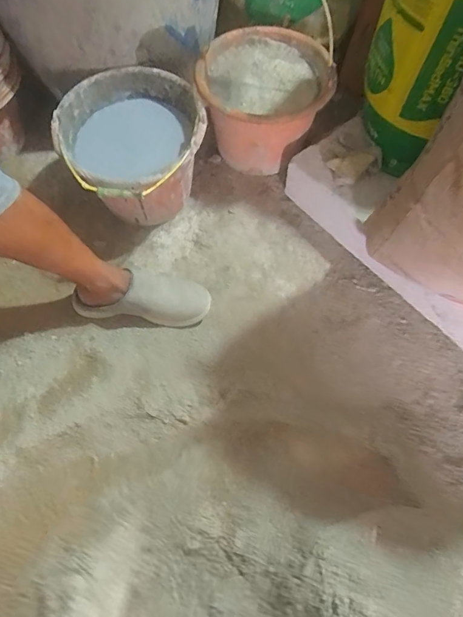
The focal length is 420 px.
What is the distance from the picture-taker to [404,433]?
68.8 centimetres

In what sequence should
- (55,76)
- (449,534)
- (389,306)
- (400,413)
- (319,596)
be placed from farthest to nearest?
(55,76) > (389,306) > (400,413) > (449,534) > (319,596)

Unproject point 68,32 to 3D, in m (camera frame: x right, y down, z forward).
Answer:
(-0.294, -0.498, 0.756)

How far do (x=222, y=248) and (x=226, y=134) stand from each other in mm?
231

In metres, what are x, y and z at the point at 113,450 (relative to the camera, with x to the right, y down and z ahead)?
(-0.177, 0.214, 0.623)

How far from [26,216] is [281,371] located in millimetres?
471

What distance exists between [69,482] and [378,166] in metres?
0.75

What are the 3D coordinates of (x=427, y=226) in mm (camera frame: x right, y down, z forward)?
(266, -111, 564)

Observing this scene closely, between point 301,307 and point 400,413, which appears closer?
point 400,413

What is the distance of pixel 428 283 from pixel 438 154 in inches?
8.14

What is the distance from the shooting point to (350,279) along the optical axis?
32.19 inches

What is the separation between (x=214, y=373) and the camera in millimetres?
725

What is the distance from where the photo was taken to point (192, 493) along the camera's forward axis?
0.61 meters

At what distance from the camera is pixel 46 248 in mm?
606

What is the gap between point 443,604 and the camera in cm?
50.4

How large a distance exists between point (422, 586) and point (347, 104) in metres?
1.00

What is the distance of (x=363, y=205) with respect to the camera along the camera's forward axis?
2.579ft

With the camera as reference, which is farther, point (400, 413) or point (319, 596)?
point (400, 413)

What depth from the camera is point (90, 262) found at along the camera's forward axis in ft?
2.20

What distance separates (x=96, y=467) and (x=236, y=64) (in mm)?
805

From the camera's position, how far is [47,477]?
0.56 m

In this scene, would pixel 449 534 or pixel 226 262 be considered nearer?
pixel 449 534

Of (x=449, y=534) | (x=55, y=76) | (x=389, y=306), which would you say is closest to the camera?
(x=449, y=534)
